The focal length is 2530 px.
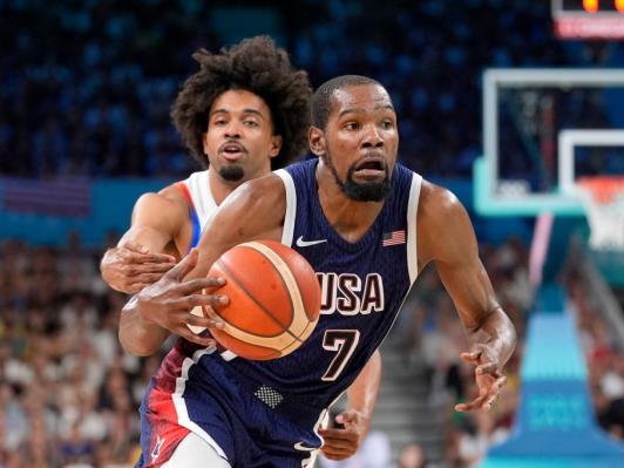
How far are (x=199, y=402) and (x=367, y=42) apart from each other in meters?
29.7

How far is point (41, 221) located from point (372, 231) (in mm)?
22272

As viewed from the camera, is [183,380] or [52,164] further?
[52,164]

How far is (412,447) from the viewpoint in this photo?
81.0 feet

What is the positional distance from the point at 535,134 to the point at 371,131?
1506 cm

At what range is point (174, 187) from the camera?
10751 millimetres

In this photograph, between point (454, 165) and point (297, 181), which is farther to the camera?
point (454, 165)

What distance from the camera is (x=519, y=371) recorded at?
28388 mm

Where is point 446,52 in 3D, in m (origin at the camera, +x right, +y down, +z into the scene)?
(1.99, -2.69, 37.56)

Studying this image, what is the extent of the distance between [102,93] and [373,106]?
26514 mm

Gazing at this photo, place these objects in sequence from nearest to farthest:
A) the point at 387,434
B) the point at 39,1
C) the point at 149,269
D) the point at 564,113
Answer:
the point at 149,269, the point at 564,113, the point at 387,434, the point at 39,1

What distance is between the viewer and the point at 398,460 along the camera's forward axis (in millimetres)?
27155

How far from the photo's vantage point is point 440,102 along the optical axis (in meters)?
35.2

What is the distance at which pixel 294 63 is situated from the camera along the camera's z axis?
3666 cm

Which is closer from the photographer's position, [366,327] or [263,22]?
[366,327]

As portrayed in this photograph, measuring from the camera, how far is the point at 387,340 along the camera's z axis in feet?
103

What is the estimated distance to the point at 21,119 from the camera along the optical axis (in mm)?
32878

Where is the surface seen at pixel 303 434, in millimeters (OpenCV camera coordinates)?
(-32, 728, 9203)

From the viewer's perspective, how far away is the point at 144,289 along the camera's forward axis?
26.5 ft

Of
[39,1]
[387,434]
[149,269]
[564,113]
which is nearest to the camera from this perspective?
[149,269]

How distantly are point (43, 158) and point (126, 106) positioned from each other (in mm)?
2714

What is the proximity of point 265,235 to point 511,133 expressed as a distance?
1492 centimetres

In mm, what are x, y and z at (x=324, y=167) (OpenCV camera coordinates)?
(43, -235, 8891)
